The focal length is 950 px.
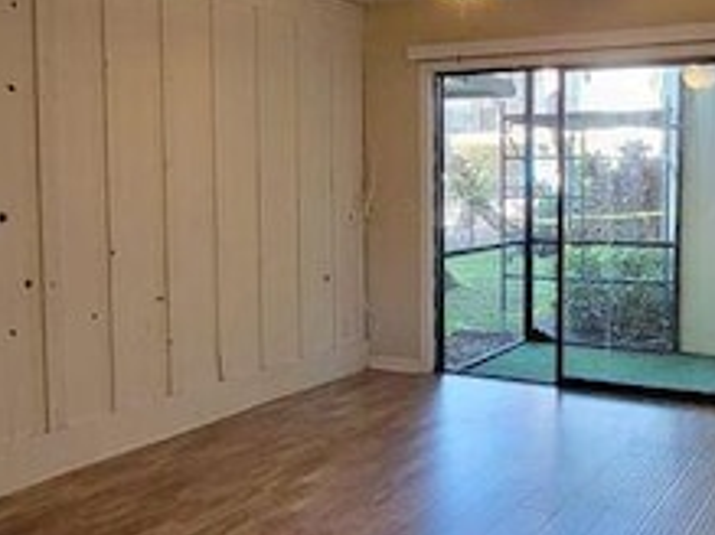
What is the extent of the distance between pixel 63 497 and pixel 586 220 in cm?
353

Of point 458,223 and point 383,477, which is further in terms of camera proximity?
point 458,223

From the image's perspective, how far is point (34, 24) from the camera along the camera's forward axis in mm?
4405

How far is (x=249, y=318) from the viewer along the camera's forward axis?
573cm

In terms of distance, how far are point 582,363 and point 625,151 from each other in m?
1.44

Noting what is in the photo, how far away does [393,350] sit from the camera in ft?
22.1

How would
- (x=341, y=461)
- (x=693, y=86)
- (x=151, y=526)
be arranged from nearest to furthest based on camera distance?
(x=151, y=526) → (x=341, y=461) → (x=693, y=86)

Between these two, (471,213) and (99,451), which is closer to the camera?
(99,451)

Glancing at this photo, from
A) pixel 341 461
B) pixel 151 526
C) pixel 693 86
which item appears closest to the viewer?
pixel 151 526

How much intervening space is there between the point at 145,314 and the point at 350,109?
7.29 feet

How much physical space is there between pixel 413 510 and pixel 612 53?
310 cm

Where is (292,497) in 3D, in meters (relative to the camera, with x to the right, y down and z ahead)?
(-0.26, 0.98, 4.17)

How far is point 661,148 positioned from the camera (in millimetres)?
5928

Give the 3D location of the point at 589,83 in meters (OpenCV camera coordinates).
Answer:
(1.48, -1.17, 5.88)

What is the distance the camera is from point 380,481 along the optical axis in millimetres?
4339

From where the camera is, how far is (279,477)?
14.6ft

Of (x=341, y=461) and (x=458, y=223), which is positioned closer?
(x=341, y=461)

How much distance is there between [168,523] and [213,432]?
135 cm

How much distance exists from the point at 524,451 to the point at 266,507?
136cm

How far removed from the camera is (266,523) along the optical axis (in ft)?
12.7

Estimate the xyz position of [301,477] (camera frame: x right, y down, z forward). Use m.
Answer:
(-0.23, 0.96, 4.43)

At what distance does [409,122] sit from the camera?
21.2ft

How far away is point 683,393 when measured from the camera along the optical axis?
18.4 feet
